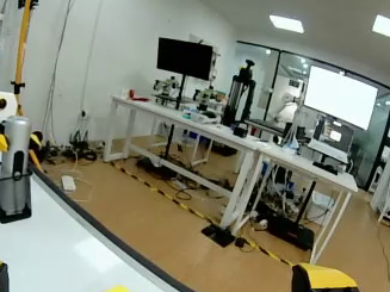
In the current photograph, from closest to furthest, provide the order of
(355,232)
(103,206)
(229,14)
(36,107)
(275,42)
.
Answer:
1. (103,206)
2. (36,107)
3. (355,232)
4. (229,14)
5. (275,42)

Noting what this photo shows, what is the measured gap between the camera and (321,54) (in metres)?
5.01

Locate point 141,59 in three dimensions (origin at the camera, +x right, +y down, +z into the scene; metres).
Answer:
(-0.736, -1.261, 3.409)

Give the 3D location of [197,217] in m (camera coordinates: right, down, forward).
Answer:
(0.030, 0.604, 2.080)

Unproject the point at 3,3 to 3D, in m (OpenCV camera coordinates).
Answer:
(-1.379, -1.141, 1.257)

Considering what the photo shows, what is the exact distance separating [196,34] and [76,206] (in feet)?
14.60

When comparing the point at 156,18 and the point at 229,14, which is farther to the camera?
the point at 229,14

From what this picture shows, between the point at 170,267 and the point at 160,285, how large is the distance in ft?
3.94

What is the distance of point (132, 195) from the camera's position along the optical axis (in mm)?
2141

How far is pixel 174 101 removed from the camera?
2.80 metres

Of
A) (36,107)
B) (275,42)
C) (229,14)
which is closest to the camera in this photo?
(36,107)

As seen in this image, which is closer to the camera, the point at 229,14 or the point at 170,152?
the point at 170,152

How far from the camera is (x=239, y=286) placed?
1.40 metres

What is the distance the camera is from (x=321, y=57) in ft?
16.44

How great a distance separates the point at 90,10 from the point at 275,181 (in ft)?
10.05

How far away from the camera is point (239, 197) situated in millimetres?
1924

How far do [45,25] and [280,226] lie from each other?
10.073ft

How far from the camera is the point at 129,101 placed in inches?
97.22

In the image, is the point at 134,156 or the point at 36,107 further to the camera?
the point at 134,156

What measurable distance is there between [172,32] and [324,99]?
2777 millimetres

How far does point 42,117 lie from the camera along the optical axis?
2363mm

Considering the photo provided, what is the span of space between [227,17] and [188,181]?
3969 mm

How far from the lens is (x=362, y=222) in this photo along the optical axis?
2.84 meters
